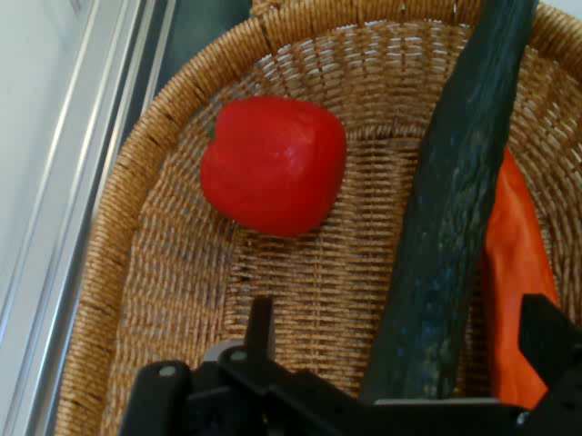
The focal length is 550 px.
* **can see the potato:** false
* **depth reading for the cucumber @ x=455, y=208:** 224 mm
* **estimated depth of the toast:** can't see any toast
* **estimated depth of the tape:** no tape visible
